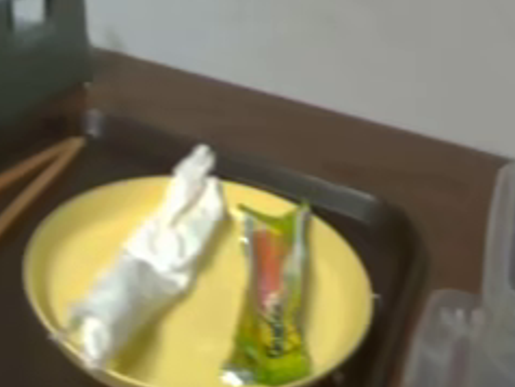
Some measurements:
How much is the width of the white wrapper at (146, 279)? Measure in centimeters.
My estimate is 4.6 cm.

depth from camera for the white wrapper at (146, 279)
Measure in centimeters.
Roughly 36.6 cm from the viewpoint.

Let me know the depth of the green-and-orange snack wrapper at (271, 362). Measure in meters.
Estimated at 0.335 m.

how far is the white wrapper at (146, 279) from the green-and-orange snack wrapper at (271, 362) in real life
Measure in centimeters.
Looks like 7.7 cm.

